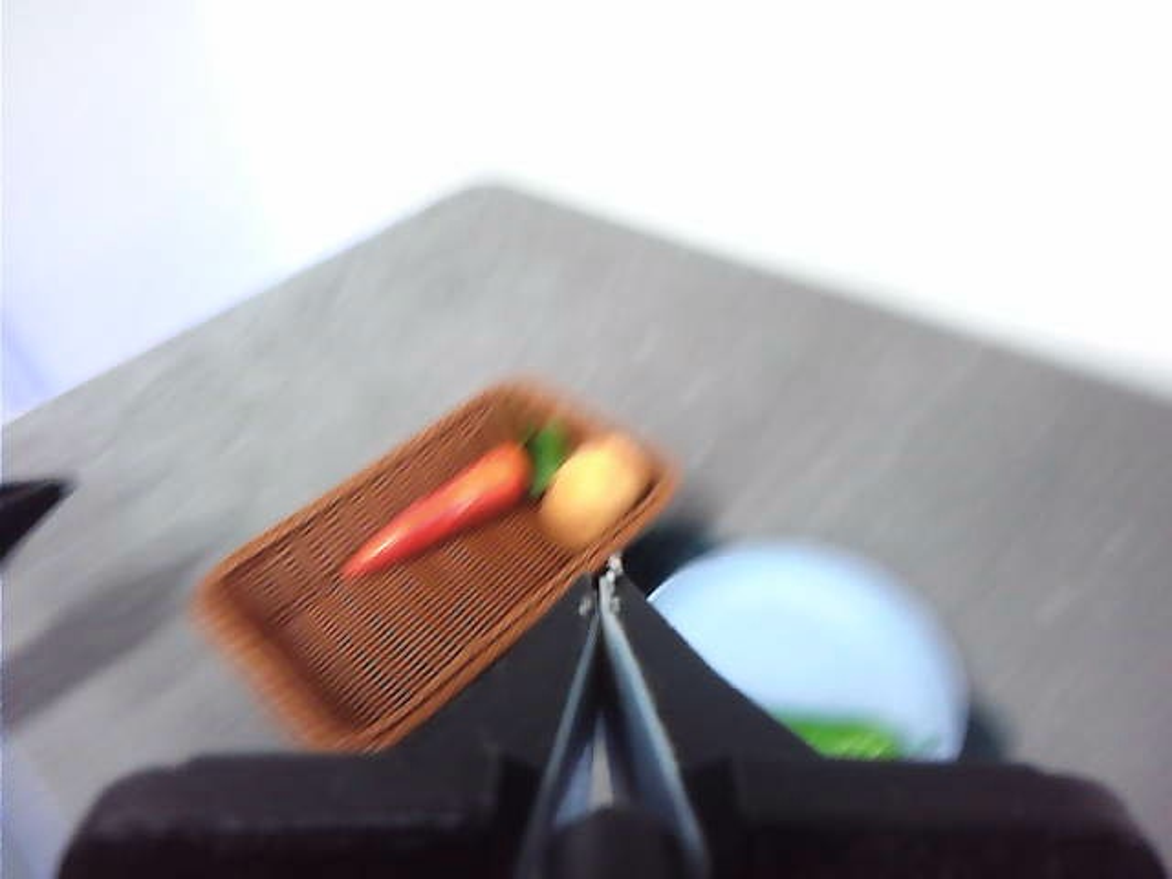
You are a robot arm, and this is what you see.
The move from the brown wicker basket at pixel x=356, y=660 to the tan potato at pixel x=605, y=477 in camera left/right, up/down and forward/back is 16 centimeters to the right, 12 centimeters up and 1 centimeter back.
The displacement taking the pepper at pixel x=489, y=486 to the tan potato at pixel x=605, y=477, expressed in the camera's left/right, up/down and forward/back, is 8 centimeters to the right, 1 centimeter up and 6 centimeters back.
